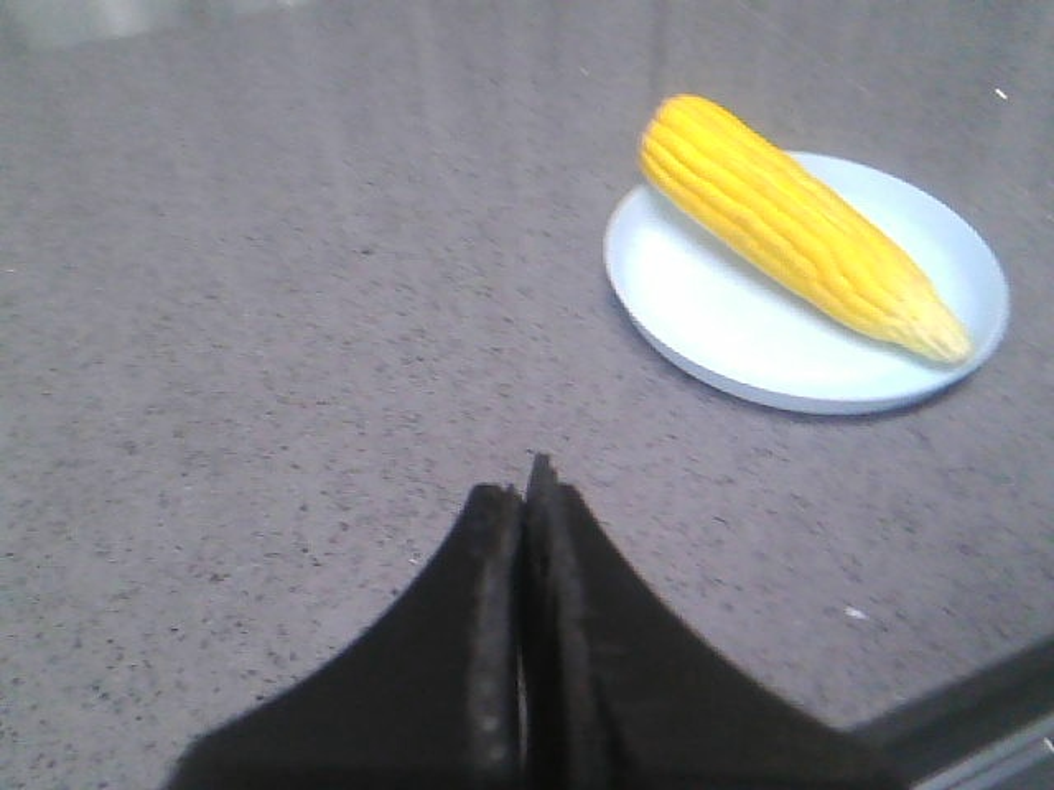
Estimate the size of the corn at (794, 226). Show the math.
True size ~ 18.5 cm
Edges: (652, 120), (967, 356)
Apparent size = sqrt((967 - 652)**2 + (356 - 120)**2) = 394 px
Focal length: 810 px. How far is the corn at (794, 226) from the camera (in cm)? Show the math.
Distance from the camera = focal length * true size / apparent size = 810 * 18.5 / 394 = 38.0 cm
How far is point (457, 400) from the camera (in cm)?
36.1
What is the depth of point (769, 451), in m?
0.34
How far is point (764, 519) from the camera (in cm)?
31.3
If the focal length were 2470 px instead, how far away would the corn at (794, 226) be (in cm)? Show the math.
Distance from the camera = focal length * true size / apparent size = 2470 * 18.5 / 394 = 116.0 cm
